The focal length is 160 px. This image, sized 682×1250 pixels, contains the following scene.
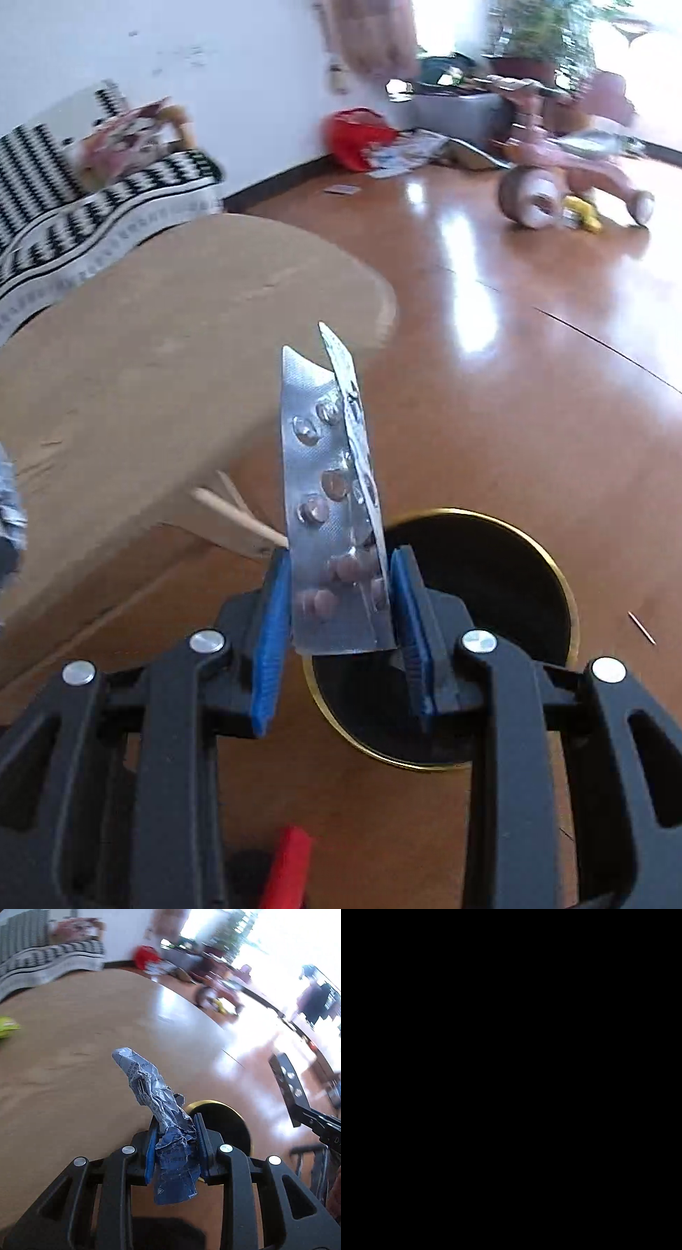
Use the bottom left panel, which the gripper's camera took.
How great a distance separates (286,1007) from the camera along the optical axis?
2095 mm

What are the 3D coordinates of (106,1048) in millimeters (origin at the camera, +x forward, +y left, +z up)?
(245, 105, 51)

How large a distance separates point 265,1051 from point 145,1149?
1.605m

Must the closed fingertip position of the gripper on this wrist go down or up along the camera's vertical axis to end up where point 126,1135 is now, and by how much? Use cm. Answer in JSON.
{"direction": "down", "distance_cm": 3.2}

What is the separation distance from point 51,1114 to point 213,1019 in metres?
1.478

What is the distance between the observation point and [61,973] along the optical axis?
0.662 m

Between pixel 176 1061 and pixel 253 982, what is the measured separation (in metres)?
3.326

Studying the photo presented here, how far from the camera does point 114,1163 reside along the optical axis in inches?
2.58

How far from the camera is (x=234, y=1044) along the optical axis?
1222 millimetres

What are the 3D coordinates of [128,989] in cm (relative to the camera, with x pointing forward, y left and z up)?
(38.9, 11.8, 24.9)

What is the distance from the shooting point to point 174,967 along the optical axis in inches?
79.31

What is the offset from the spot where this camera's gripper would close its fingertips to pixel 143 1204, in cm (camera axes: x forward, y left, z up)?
(0.7, 3.4, -10.6)

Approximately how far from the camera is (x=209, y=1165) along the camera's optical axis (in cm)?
6.8

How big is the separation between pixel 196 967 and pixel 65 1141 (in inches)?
104.67

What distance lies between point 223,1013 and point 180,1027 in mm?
1467

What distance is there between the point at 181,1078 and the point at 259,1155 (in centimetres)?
74.7

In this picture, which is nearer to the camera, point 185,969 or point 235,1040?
point 235,1040

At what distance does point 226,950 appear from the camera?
65.87 inches

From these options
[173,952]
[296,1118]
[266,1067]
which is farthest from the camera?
[173,952]

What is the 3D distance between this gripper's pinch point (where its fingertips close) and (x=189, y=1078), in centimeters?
13.2

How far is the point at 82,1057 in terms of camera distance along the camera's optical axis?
8.72 inches

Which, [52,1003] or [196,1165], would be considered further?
[52,1003]

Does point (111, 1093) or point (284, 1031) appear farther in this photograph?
point (284, 1031)

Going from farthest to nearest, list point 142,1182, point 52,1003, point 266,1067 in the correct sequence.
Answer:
1. point 266,1067
2. point 52,1003
3. point 142,1182

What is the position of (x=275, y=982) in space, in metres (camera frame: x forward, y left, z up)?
(2.156, -1.966, 1.837)

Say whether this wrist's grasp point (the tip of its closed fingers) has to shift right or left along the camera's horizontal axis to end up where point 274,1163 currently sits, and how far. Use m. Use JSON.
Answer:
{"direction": "right", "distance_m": 0.046}

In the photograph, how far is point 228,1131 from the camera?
0.497 metres
